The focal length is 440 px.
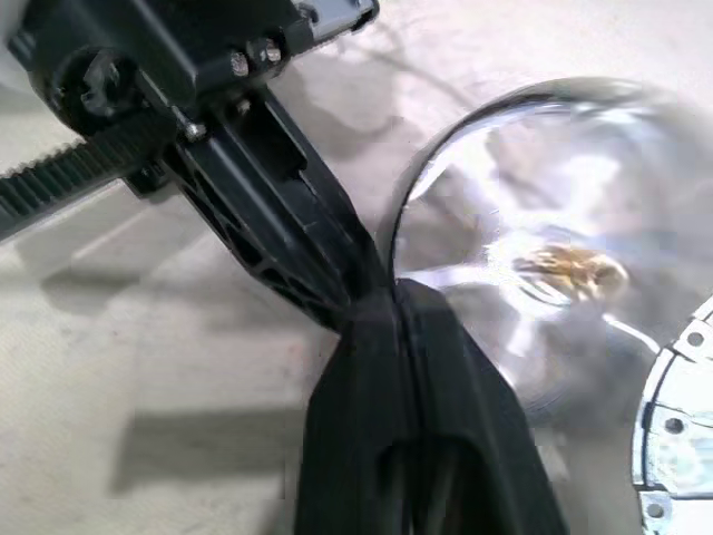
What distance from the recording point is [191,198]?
0.359 feet

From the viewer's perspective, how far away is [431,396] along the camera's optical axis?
6.3 centimetres

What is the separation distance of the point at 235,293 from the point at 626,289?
0.121 m

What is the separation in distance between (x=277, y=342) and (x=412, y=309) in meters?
0.063

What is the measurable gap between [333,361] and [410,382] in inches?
0.51

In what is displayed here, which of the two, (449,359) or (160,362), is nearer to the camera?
(449,359)

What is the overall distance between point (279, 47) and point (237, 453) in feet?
0.332

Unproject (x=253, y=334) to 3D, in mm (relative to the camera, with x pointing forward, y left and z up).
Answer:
(131, 29, -20)

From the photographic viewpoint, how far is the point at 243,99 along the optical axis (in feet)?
0.332

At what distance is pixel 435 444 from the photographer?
0.060 m

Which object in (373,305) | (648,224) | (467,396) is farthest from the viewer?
(648,224)

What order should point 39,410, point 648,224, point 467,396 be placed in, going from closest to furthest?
point 467,396
point 39,410
point 648,224

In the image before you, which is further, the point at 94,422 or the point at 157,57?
the point at 94,422

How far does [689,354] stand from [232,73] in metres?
0.115

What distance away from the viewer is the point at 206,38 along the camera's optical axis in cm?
8.5

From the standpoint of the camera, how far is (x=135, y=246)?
13.3 centimetres

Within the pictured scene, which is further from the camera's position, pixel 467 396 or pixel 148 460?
pixel 148 460

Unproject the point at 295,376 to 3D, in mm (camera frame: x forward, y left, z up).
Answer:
(129, 16, -31)

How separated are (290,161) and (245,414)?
0.070 meters

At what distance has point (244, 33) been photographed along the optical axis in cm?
9.0

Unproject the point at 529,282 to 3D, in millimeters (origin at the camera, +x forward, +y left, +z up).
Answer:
(138, -56, -4)

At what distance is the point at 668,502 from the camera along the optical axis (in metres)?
0.094

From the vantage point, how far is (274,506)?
116 millimetres
